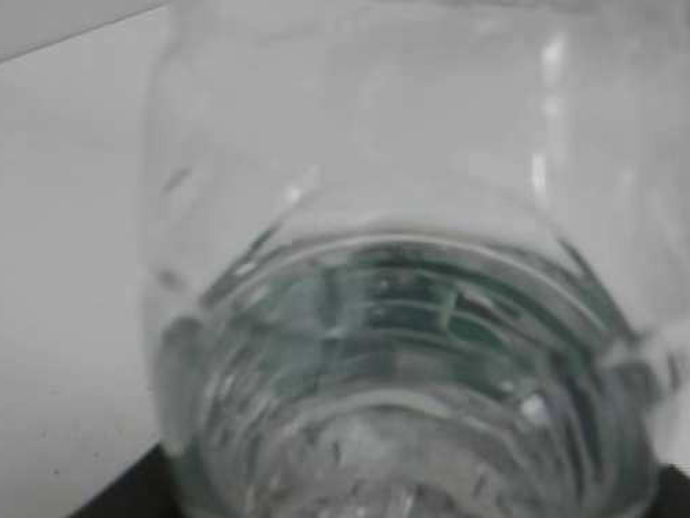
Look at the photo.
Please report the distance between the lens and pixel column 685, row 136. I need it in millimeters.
357 mm
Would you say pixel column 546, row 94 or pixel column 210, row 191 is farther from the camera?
pixel column 546, row 94
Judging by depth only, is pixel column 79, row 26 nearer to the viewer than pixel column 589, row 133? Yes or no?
no
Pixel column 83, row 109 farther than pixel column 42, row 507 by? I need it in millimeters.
228 mm
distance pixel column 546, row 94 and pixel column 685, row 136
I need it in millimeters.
89 mm
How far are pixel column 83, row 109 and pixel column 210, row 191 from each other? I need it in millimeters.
130 mm
